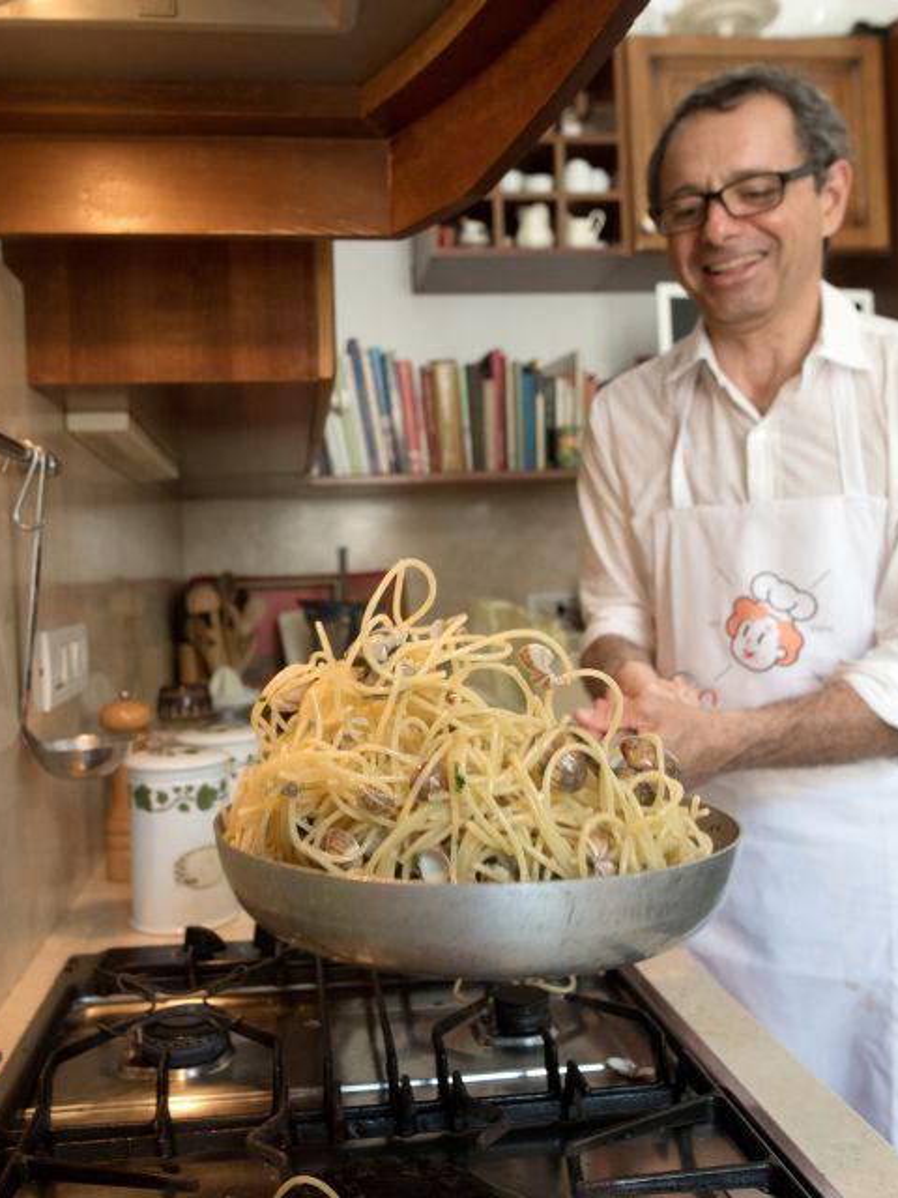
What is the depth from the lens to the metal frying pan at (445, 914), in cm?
48.7
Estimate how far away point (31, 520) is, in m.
0.963
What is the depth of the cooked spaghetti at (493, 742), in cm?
62.1
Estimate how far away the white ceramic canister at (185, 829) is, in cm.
107.7
